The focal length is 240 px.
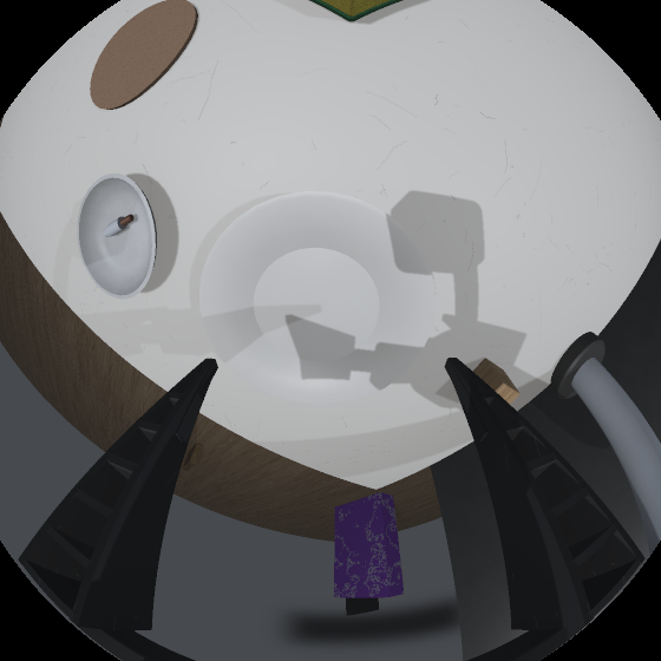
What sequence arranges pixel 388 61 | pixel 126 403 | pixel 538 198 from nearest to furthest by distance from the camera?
pixel 388 61 → pixel 538 198 → pixel 126 403

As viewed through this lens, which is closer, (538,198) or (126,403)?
(538,198)

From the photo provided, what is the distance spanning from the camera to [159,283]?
14.7 cm

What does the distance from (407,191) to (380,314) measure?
0.079m

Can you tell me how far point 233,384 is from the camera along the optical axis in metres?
0.197

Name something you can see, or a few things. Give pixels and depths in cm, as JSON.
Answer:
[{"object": "plug", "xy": [117, 226], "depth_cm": 10.9}, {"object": "bowl", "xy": [122, 250], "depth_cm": 12.7}]

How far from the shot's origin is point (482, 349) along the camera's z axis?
0.176 meters

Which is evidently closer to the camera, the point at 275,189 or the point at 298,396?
the point at 275,189

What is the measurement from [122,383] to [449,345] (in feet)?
6.994

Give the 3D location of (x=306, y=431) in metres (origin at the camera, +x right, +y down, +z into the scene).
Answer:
(-0.024, 0.101, 0.230)

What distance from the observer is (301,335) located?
16.5 cm

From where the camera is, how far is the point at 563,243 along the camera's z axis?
122 mm

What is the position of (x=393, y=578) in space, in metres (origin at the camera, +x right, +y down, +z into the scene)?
(0.582, 2.288, 1.348)

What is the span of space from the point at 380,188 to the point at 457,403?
0.201 m

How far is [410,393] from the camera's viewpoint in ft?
0.658

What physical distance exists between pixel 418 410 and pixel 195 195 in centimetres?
24.9

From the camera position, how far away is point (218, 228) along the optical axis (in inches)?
5.09

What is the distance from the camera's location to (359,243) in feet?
0.415
